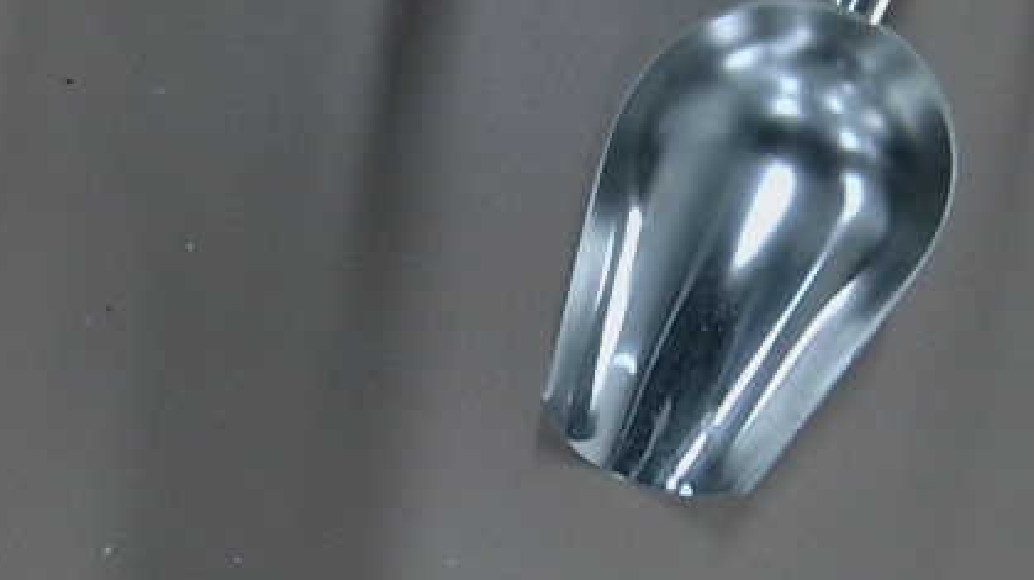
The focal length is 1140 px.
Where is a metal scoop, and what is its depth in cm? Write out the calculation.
Location: (778, 166)
Edge pixels: (632, 89), (932, 239)
Size in pixels = √((932 − 632)² + (239 − 89)²) = 335 px
True size ≈ 9.4 cm
Distance = focal length × true size / size in pixels = 1140 × 9.4 / 335 = 32.0 cm
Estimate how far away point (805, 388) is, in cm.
33.5
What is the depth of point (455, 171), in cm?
36.7
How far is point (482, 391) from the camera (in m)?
0.368
